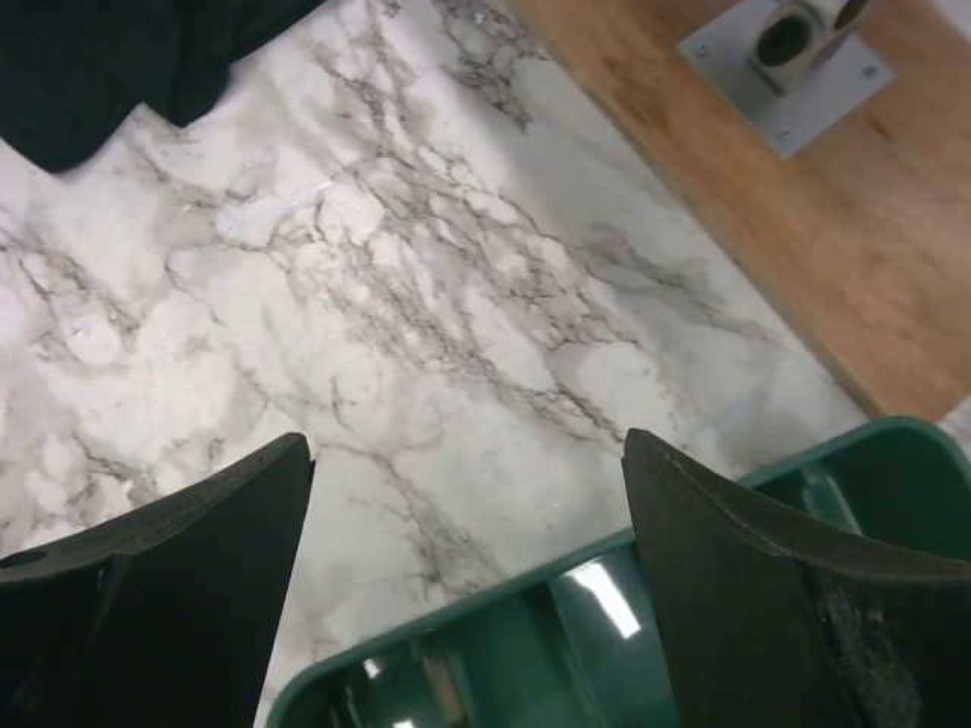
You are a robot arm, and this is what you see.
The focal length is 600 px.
Which side edge, right or left, would the wooden board seen at x=851, y=231 leave the frame through if it took the longest horizontal path out?
[A] right [B] left
Answer: [B]
If this photo were printed and then turned round through a half circle, which side would the black fabric garment seen at x=79, y=59 be on, right or left?
[A] left [B] right
Answer: [B]
